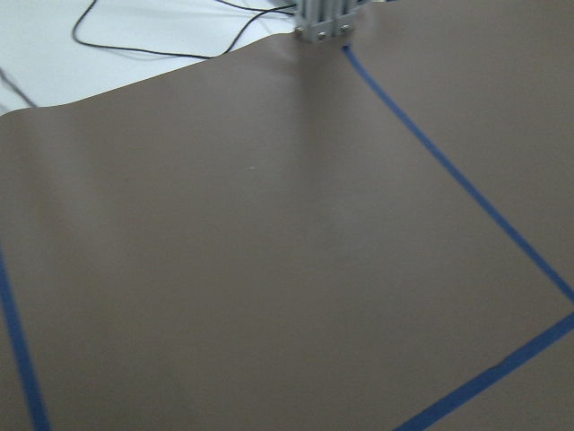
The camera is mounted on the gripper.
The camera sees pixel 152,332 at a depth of 31.2 centimetres.
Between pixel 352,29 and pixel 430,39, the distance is 9.3 centimetres.
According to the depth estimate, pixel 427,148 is 41.2 centimetres from the camera.
